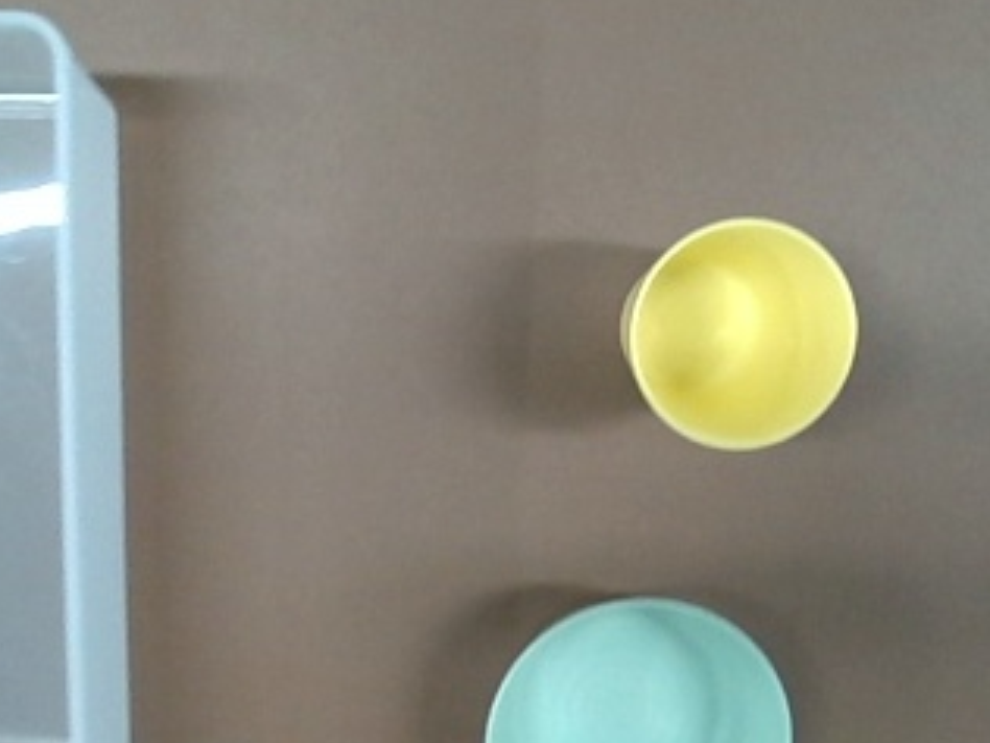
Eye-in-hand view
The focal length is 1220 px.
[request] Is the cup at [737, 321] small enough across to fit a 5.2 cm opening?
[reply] no
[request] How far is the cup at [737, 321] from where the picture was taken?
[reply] approx. 48.2 cm
